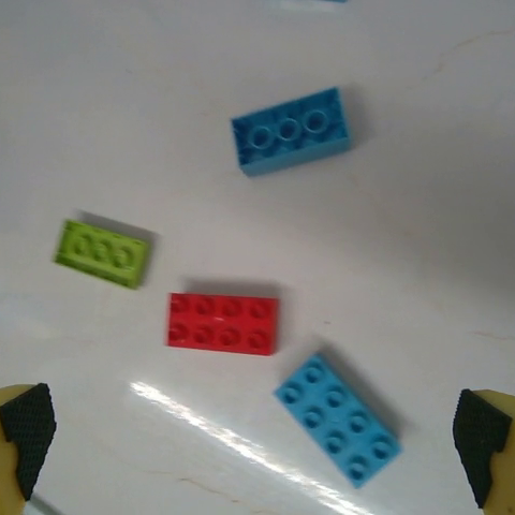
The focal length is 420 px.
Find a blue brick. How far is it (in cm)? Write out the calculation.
Location: (343, 426)
Edge pixels: (296, 371), (380, 468)
Apparent span = √((380 - 296)² + (468 - 371)²) = 128 px
Actual span ≈ 6.2 cm
Depth = focal length · actual span / apparent span = 420 · 6.2 / 128 = 20.3 cm
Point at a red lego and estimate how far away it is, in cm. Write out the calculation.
Location: (208, 322)
Edge pixels: (168, 320), (275, 327)
Apparent span = √((275 - 168)² + (327 - 320)²) = 107 px
Actual span ≈ 6.4 cm
Depth = focal length · actual span / apparent span = 420 · 6.4 / 107 = 25.1 cm
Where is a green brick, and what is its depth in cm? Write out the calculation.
Location: (101, 252)
Edge pixels: (95, 276), (109, 231)
Apparent span = √((109 - 95)² + (276 - 231)²) = 47 px
Actual span ≈ 3.1 cm
Depth = focal length · actual span / apparent span = 420 · 3.1 / 47 = 27.7 cm
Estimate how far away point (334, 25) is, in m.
0.259
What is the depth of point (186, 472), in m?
0.256
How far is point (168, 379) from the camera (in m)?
0.265
